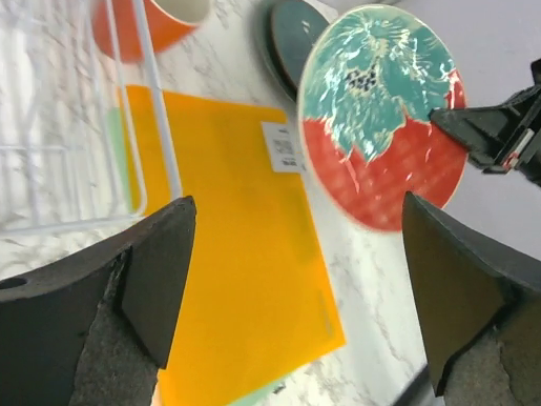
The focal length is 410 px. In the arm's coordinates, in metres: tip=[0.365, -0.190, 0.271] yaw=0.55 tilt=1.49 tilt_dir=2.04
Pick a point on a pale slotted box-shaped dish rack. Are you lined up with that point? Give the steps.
Pale slotted box-shaped dish rack: at (42, 171)
Spot straight below the gripper: (45, 312)
Error right in the image ≈ -0.036 m
Error up in the image ≈ 0.102 m
Image right, in the arm's axes = (cos(yaw), sin(yaw)) = (cos(0.55), sin(0.55)) = (0.853, 0.523)
Image up, in the arm's axes = (-sin(yaw), cos(yaw)) = (-0.523, 0.853)
Move = error right × image right + error up × image up = -0.036 × (0.853, 0.523) + 0.102 × (-0.523, 0.853) = (-0.084, 0.068) m
Goal = tip + move = (0.365, -0.190) + (-0.084, 0.068) = (0.281, -0.122) m
Length of the move = √((-0.084)² + 0.068²) = 0.108 m
Lined up (within 0.02 m)? 0.108 ≥ 0.02, so no
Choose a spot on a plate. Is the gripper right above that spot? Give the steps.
Plate: at (378, 69)
Spot straight below the gripper: (45, 312)
Error right in the image ≈ 0.166 m
Error up in the image ≈ 0.222 m
Image right, in the arm's axes = (cos(yaw), sin(yaw)) = (cos(0.55), sin(0.55)) = (0.853, 0.523)
Image up, in the arm's axes = (-sin(yaw), cos(yaw)) = (-0.523, 0.853)
Move = error right × image right + error up × image up = 0.166 × (0.853, 0.523) + 0.222 × (-0.523, 0.853) = (0.025, 0.276) m
Goal = tip + move = (0.365, -0.190) + (0.025, 0.276) = (0.390, 0.086) m
Length of the move = √(0.025² + 0.276²) = 0.277 m
Lined up (within 0.02 m)? 0.277 ≥ 0.02, so no
